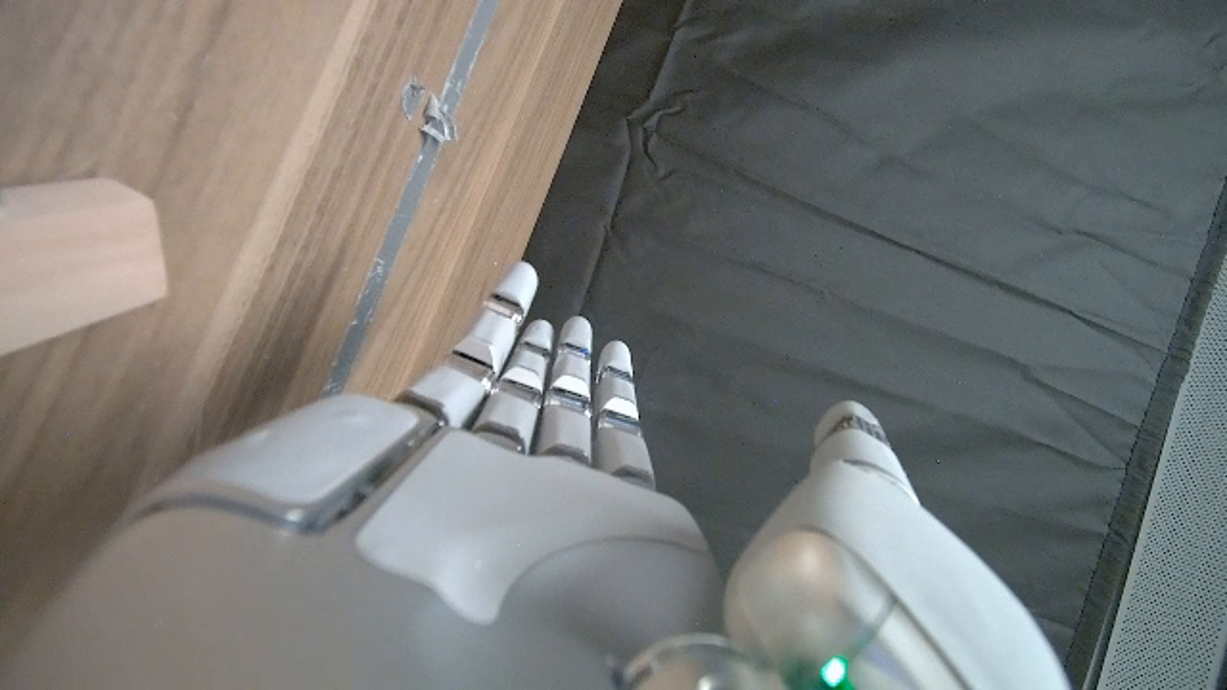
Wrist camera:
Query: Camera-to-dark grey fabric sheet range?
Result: about 555 mm
